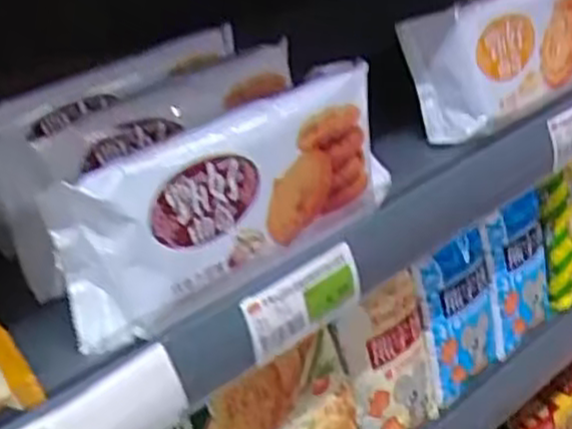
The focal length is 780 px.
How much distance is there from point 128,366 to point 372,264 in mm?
168

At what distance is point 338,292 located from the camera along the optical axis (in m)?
0.462

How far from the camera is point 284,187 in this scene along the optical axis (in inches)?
16.65

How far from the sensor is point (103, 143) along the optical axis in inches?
16.38

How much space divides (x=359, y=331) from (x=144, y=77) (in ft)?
0.786

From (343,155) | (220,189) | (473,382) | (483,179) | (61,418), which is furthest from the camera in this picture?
(473,382)

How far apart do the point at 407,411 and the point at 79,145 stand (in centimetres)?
34.9

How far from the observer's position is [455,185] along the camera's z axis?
0.514 metres

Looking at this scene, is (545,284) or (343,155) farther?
(545,284)

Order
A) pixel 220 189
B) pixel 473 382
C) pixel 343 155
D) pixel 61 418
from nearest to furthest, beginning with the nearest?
pixel 61 418, pixel 220 189, pixel 343 155, pixel 473 382

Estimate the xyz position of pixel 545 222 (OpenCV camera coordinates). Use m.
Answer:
(0.227, 0.007, 0.694)

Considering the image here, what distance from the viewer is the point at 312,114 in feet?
1.416

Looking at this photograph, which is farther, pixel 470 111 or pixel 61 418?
pixel 470 111

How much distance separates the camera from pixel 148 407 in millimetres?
387

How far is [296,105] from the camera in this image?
43.3 cm

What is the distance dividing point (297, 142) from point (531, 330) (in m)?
0.381

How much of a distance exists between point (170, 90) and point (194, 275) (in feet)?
0.422

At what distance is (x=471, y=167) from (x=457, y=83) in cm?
5.8

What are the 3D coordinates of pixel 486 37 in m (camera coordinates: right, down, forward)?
(0.132, -0.116, 0.520)

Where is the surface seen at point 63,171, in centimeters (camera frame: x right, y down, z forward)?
(-11.6, -2.2, 40.2)

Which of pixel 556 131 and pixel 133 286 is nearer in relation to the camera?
pixel 133 286

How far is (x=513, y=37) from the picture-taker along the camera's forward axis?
0.541m

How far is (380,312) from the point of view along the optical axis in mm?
583
